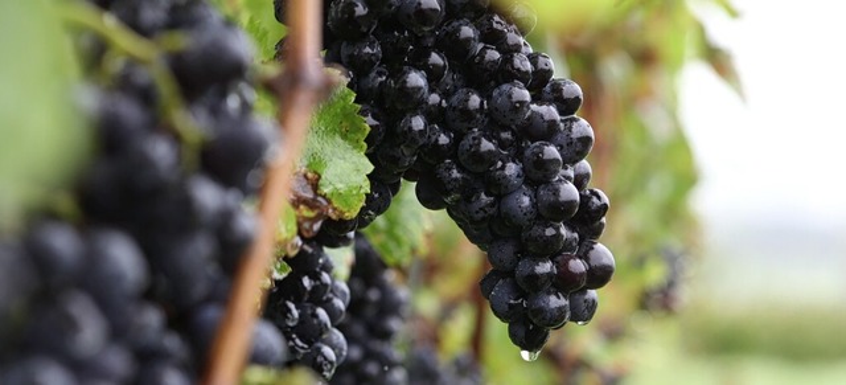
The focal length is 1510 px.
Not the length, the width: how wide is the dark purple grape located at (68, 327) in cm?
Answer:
1.4 centimeters
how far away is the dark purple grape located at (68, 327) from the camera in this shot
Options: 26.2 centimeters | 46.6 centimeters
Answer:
26.2 centimeters
